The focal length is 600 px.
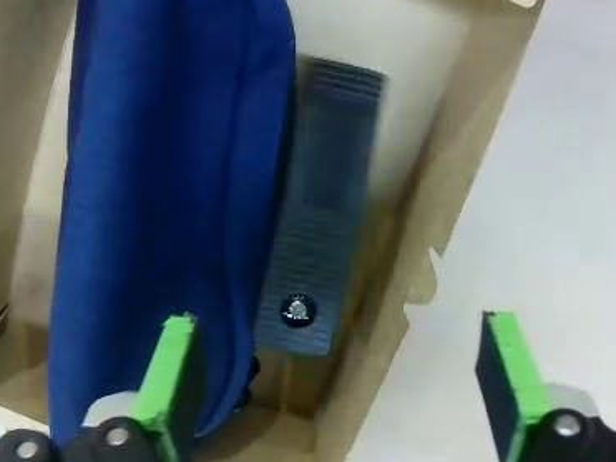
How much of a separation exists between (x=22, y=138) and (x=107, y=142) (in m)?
0.10

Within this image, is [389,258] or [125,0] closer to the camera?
[125,0]

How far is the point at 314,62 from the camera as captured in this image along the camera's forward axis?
0.27m

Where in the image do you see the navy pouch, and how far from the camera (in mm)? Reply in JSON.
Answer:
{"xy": [175, 157], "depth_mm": 222}

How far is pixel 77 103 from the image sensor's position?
20.4 cm

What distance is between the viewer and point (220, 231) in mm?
242

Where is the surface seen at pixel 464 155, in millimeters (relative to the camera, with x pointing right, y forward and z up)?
(60, 224, 29)

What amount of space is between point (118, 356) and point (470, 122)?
0.16 meters

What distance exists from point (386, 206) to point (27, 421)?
19.5 centimetres

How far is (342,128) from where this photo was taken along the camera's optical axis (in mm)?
246

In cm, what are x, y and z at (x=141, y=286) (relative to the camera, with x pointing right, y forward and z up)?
(-6.2, 21.9, -2.1)

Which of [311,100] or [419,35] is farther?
[419,35]

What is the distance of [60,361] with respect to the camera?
0.671 ft

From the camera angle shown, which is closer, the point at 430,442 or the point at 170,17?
the point at 170,17

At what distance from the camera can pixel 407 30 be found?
0.27m

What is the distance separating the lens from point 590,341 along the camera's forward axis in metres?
0.32

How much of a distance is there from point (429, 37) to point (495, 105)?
7.6 centimetres

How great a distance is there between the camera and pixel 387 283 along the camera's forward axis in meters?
0.27

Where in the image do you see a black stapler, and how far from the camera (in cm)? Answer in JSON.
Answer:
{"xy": [321, 215], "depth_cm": 25.2}
